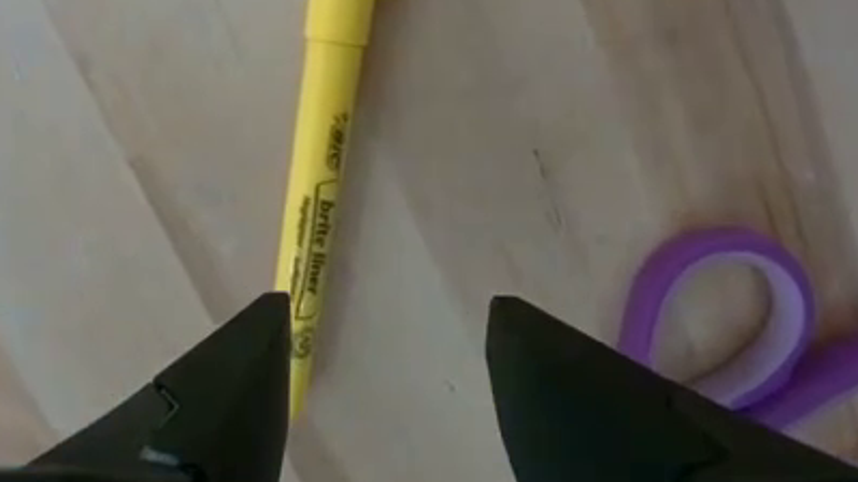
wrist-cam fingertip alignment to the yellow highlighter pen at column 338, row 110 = left: 1cm; up: 3cm
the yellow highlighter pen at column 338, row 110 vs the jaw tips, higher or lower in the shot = higher
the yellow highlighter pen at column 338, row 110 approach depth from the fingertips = 3cm
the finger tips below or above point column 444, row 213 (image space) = below
